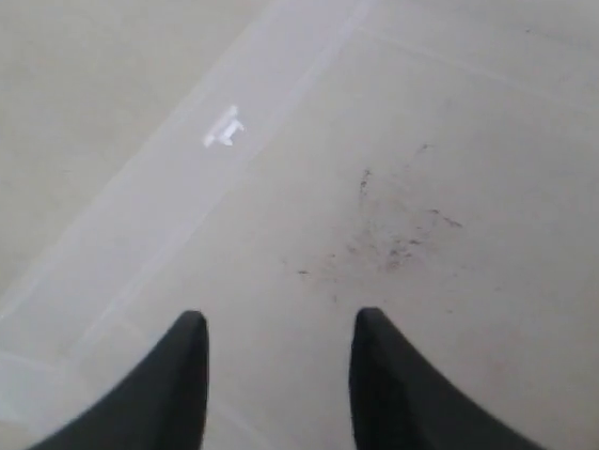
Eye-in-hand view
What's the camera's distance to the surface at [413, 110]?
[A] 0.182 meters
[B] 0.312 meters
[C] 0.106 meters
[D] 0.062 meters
B
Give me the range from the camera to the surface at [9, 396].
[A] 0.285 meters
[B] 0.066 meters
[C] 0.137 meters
A
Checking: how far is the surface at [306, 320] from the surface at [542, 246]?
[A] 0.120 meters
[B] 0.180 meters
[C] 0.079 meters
A
